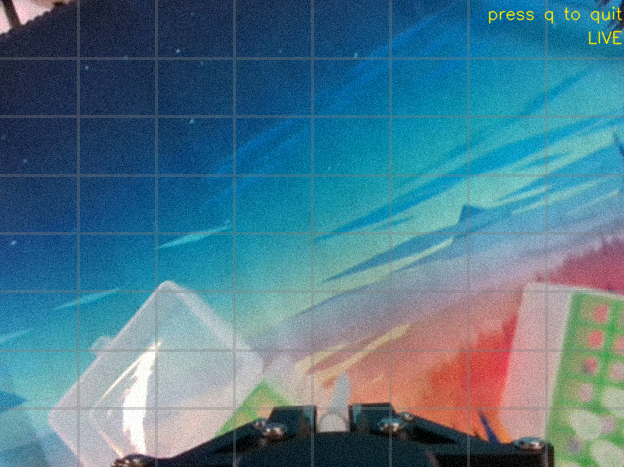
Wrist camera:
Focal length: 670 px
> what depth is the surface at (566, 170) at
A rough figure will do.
553 mm
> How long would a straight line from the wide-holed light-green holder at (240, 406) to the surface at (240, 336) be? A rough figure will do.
138 mm
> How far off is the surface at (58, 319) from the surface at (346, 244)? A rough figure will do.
249 mm
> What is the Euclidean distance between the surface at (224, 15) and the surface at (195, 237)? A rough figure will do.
187 mm
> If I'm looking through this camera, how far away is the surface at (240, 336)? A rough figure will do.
568 mm
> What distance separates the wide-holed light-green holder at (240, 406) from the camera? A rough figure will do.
433 mm
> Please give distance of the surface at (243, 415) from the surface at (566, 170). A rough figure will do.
330 mm
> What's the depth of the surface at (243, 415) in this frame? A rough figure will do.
431 mm
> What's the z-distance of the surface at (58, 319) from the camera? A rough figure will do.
575 mm
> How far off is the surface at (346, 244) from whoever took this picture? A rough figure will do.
563 mm
